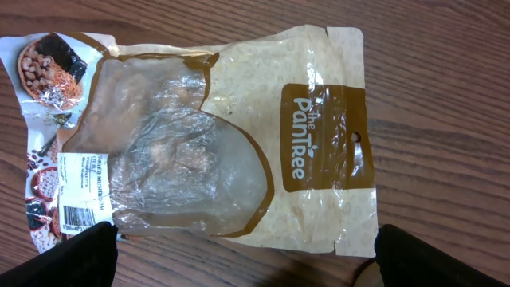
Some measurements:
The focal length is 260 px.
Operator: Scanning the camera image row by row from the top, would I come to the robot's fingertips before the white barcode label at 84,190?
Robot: No.
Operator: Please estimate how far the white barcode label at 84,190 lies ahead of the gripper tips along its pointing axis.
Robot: About 0.052 meters, forward only.
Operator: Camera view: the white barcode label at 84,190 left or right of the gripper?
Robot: The white barcode label at 84,190? left.
